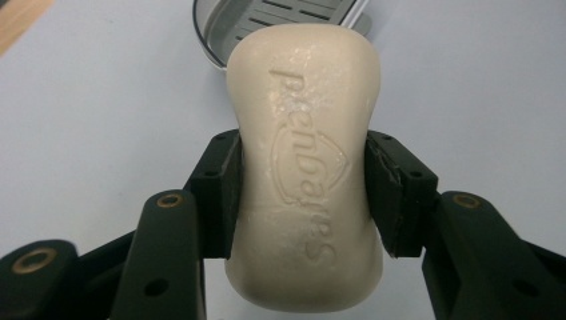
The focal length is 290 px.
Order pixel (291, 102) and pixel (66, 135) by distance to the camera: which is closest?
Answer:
pixel (291, 102)
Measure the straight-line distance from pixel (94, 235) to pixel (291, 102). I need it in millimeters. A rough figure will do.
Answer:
192
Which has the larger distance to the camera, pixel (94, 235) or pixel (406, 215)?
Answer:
pixel (94, 235)
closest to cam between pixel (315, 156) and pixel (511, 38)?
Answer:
pixel (315, 156)
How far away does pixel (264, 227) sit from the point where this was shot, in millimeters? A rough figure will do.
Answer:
90
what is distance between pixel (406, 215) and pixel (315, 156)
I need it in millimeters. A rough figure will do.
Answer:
30
